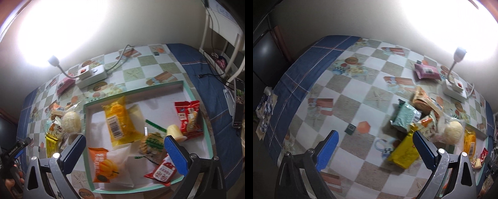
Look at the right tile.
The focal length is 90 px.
(1) Tell me which of the checked tablecloth near (351, 85) and the yellow pack near (404, 153) is more distant from the lens.
Solution: the checked tablecloth
(2) How far back from the lens is the power strip near (453, 91), in metres?
Solution: approx. 0.235 m
(3) Out of the round bun near (453, 132) and the pink pack near (427, 71), which is closer in?
Solution: the round bun
(4) Pixel (367, 74) — depth, in metres?
Solution: approx. 0.278 m
(5) Next, the distance between the power strip near (453, 91) and the pink pack near (427, 71). Answer in metres.
Solution: approx. 0.117 m
(6) Compute the depth of the green pack near (404, 117) in camera coordinates. Answer in metres.
Solution: approx. 0.199 m
(7) Distance of pixel (430, 80) from the lens, in metres?
Solution: approx. 0.282 m
